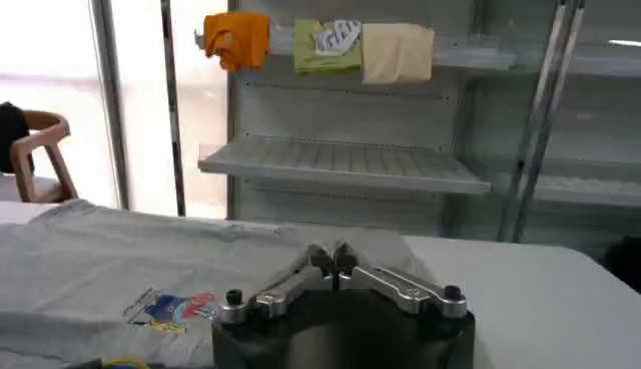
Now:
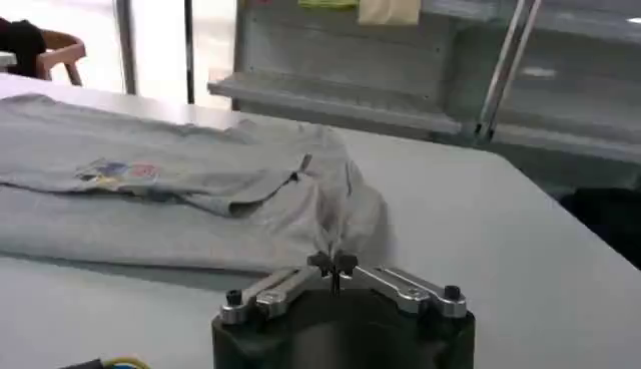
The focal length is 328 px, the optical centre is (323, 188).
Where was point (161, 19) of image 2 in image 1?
[150, 90]
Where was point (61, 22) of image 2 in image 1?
[44, 102]
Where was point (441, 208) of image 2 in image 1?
out of view
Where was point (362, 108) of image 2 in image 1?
[375, 175]
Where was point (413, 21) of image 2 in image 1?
[425, 78]
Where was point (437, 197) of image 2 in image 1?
out of view
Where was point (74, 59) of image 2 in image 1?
[57, 140]
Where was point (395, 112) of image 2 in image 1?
[413, 176]
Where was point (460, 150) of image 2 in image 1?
[535, 257]
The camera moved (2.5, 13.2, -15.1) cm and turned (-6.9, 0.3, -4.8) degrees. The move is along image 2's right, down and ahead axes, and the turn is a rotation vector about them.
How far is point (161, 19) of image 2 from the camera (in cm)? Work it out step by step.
Same point in image 1: (150, 90)
Lens distortion: small
With the camera's turn undone = (150, 90) rotated by (6.9, -0.3, 4.8) degrees = (150, 30)
Disparity in x = 150 - 161 = -11 px
Pixels from centre = 150 - 323 = -173 px
Depth = (focal length * move right - pixels from centre * move ahead) / disparity = (328 * 2.5 - (-173) * (-15.1)) / (-11) = (820 - 2612.3) / (-11) = -1792.3 / (-11) = 162.9 cm
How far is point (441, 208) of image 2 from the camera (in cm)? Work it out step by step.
Same point in image 1: out of view, so can't triangulate
Depth ~ 38.2 cm
